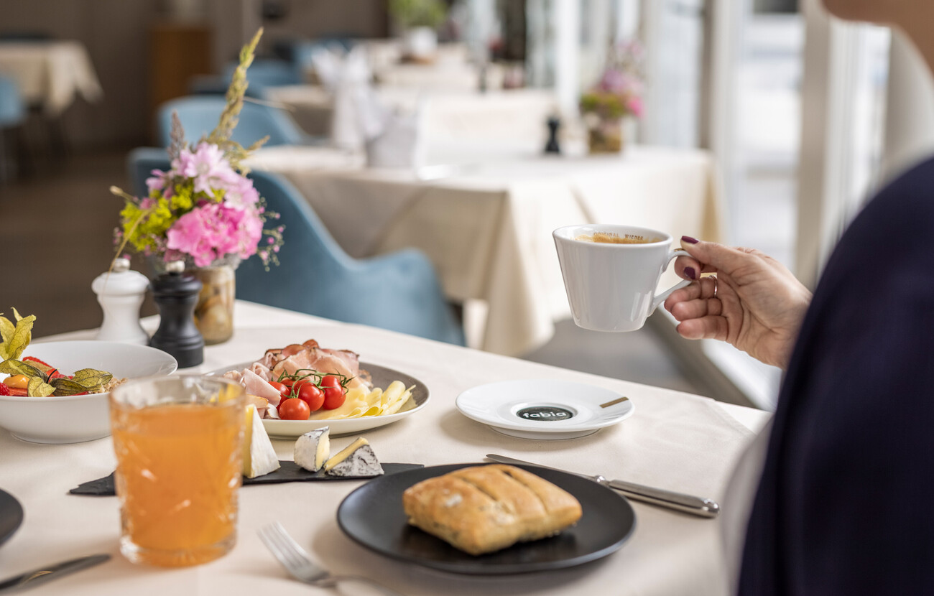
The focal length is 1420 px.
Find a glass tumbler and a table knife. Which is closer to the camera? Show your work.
Glass tumbler: pixel (177, 466), depth ~ 91.2 cm
Table knife: pixel (638, 490), depth ~ 102.7 cm
Comparison: 91.2 < 102.7
Answer: glass tumbler
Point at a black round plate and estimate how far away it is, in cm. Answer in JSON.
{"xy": [435, 553], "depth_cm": 91.1}
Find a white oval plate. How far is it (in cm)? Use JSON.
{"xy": [353, 422], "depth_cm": 113.2}
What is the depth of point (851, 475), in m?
0.769
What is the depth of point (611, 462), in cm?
110.4
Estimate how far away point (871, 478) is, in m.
0.766
